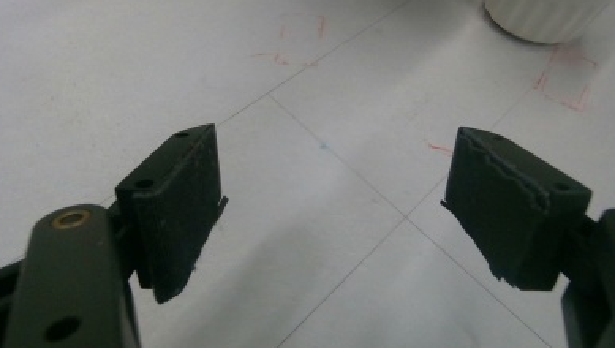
Give me the range from the camera to the point at (503, 32).
=> 209 mm
I need the actual distance from the point at (503, 32) to the point at (606, 154), not the on-screen one.
=> 92 mm
In the actual world, the point at (310, 122) is how far from the point at (0, 288)?
=> 131 mm
Camera-wise, the point at (321, 22) or the point at (606, 154), which is closer?
=> the point at (606, 154)
